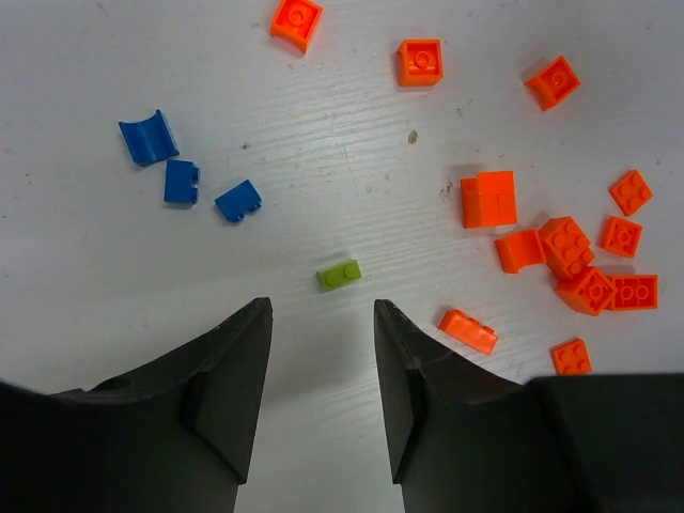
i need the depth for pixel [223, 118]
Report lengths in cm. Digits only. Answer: 16.6
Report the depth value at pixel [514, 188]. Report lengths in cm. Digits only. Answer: 18.8
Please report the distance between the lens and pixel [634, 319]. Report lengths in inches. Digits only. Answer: 7.9
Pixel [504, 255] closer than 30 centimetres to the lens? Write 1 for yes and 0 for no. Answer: 1
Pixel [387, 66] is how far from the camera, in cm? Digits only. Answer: 17.6
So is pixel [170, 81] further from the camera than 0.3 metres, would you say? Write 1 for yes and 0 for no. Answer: 0
